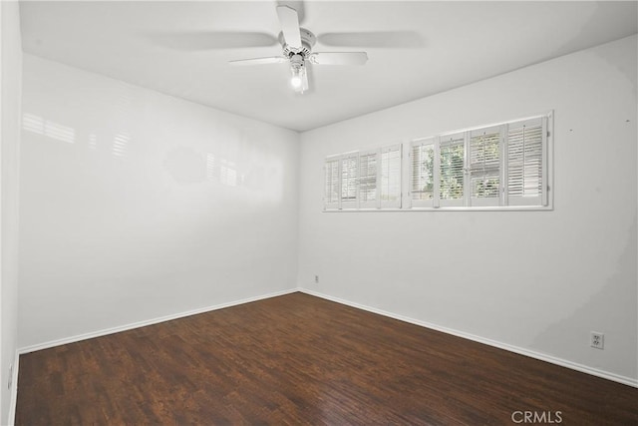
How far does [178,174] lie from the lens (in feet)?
12.8

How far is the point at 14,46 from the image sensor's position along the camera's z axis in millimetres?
1922

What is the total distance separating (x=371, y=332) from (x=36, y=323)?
331cm

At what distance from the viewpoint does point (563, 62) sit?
110 inches

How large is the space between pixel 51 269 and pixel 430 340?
3.85 metres

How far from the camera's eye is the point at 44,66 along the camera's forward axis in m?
2.92

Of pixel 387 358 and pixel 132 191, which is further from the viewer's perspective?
pixel 132 191

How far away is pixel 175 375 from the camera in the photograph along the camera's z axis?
8.16 ft

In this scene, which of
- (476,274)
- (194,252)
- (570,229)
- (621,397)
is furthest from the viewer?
(194,252)

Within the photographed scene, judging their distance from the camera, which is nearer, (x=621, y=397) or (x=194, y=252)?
(x=621, y=397)

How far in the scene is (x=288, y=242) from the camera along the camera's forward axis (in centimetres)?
520

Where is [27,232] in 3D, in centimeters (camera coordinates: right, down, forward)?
(-269, 18, 283)

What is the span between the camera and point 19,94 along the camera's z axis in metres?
2.35

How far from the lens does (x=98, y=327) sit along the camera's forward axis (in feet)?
10.7

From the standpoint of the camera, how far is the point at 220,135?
4.31m

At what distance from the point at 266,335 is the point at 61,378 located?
5.63 feet

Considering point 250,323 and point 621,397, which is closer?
point 621,397

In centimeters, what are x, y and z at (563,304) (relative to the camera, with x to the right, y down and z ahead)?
(218, 82, 274)

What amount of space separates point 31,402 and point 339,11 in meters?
3.49

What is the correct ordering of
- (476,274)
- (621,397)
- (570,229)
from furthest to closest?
1. (476,274)
2. (570,229)
3. (621,397)

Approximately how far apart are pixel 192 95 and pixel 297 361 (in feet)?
10.8

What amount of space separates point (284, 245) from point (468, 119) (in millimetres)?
3239

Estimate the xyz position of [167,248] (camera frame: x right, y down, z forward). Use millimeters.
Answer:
(-1867, 444, 3791)
